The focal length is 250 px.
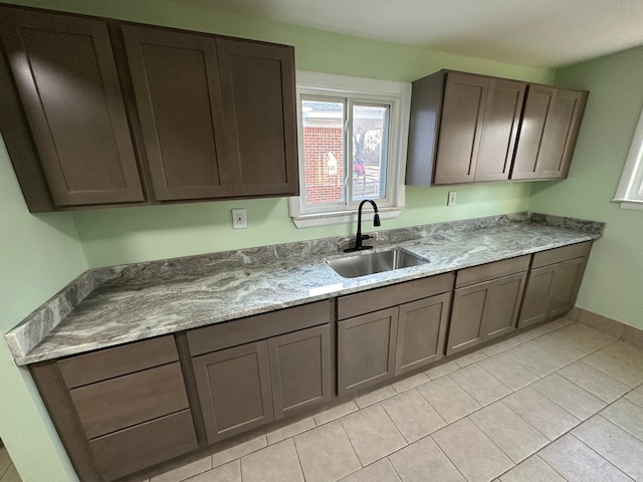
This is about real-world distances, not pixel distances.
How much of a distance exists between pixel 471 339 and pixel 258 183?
1.97 m

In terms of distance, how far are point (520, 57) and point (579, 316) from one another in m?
2.48

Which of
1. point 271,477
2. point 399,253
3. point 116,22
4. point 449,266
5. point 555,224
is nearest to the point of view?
point 116,22

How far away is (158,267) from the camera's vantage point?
59.9 inches

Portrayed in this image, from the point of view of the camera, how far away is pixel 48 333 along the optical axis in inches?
40.8

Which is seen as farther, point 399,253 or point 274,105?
point 399,253

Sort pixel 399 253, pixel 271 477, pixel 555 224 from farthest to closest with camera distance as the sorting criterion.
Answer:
1. pixel 555 224
2. pixel 399 253
3. pixel 271 477

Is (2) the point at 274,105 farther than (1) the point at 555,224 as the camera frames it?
No

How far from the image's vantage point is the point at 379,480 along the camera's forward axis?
125 centimetres

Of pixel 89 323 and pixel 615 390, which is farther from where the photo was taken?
pixel 615 390

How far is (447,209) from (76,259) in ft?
8.91

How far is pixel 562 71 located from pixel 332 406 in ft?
11.8

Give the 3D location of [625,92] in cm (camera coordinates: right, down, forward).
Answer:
(244, -119, 198)

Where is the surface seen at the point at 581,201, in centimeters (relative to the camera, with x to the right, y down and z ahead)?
(247, -38, 234)

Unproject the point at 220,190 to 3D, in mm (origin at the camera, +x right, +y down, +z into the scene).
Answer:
(-524, -263, 1276)

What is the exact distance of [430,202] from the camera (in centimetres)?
222

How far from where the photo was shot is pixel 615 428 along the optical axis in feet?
4.81

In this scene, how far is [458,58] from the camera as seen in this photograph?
1.98m

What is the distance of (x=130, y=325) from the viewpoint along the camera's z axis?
1087 millimetres

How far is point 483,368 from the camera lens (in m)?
1.94

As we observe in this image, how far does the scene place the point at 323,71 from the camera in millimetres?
1598

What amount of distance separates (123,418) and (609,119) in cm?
394

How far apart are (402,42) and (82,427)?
2.82 metres
